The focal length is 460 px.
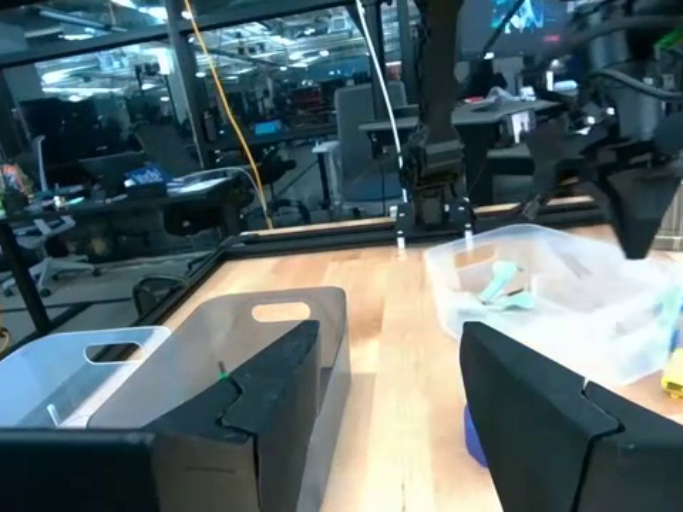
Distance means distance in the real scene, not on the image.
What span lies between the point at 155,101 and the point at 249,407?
406.7 centimetres

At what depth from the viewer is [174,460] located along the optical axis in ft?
0.126

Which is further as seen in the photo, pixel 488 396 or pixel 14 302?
pixel 14 302

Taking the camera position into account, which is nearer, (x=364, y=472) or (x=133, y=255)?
(x=364, y=472)

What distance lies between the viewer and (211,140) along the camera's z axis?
344.1 centimetres

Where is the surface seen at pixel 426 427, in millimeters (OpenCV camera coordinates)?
(68, 137, 364)

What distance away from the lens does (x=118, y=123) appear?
12.053 ft

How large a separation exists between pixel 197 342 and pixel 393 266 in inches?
13.75

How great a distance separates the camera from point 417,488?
0.310 m

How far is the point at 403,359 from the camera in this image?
1.506 ft

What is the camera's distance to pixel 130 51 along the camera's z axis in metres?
3.566

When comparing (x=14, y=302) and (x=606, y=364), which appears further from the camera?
(x=14, y=302)

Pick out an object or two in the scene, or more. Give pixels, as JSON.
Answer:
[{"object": "clear plastic container", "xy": [557, 297]}]

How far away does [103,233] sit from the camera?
374.1 cm

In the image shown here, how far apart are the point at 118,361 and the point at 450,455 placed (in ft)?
1.017

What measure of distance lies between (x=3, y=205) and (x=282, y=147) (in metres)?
1.757

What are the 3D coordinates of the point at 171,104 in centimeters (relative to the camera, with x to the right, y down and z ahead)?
(-135.5, -120.7, 368.5)

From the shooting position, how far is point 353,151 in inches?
88.63
